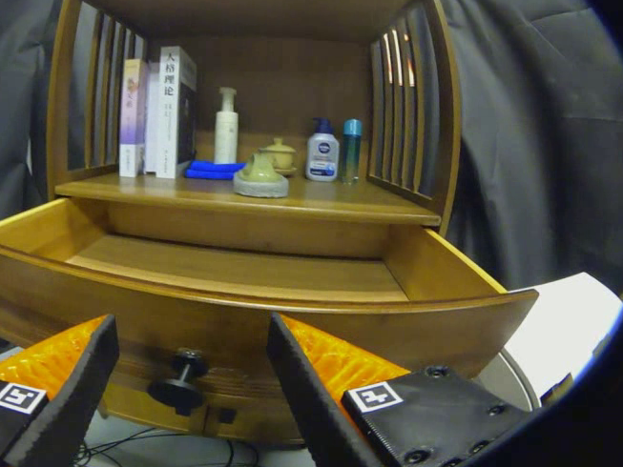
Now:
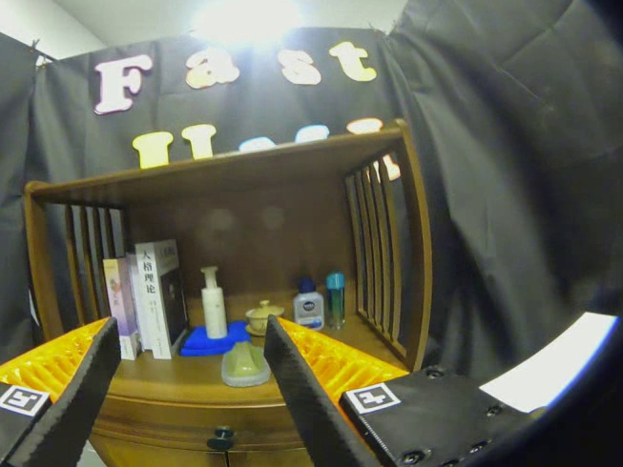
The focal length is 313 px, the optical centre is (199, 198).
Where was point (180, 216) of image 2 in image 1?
[205, 45]
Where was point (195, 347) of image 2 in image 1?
[202, 169]
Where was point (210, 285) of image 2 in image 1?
[226, 108]
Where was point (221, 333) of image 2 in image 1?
[231, 160]
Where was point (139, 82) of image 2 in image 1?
out of view
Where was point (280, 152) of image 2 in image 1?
out of view
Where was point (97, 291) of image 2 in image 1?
[111, 104]
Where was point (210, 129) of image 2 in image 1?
hidden
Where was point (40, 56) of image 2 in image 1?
out of view
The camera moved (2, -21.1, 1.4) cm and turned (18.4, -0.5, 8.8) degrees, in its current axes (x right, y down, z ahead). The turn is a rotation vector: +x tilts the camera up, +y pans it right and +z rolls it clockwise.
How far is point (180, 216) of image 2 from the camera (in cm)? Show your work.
Same point in image 1: (205, 45)
Lens distortion: too large to triangulate
Depth ≈ 73.9 cm
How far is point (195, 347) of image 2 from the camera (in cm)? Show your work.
Same point in image 1: (202, 169)
Lens distortion: too large to triangulate
Depth ≈ 53.4 cm
